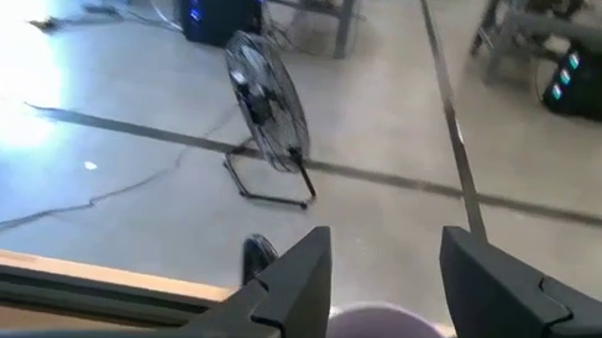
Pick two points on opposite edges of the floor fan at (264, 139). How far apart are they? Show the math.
Actual size ≈ 64.1 cm
Endpoints: (252, 34), (272, 201)
Size in the image = sqrt((272 - 252)^2 + (201 - 34)^2) = 168 px
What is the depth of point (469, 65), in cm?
321.5
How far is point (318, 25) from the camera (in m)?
3.14
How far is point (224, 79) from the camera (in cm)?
226.6
